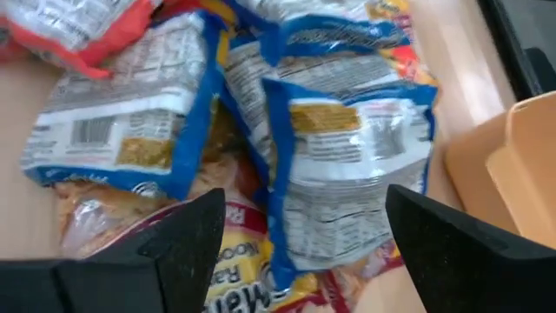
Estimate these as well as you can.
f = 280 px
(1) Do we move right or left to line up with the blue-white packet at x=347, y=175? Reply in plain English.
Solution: Measured against the claw, the blue-white packet at x=347, y=175 lies right.
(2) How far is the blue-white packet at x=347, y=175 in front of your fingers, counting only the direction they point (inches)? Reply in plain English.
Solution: The gripper's remaining advance to be level with the blue-white packet at x=347, y=175 is 1.2 in.
